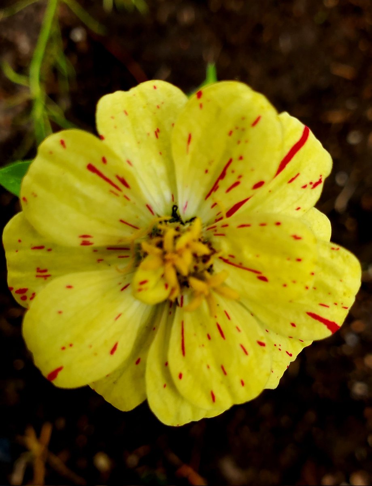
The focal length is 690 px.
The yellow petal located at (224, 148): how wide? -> 0.7 inches
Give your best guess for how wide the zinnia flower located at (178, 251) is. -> 2.5 inches
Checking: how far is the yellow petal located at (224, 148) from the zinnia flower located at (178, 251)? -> 0.8 inches
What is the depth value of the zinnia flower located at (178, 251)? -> 4.7 inches
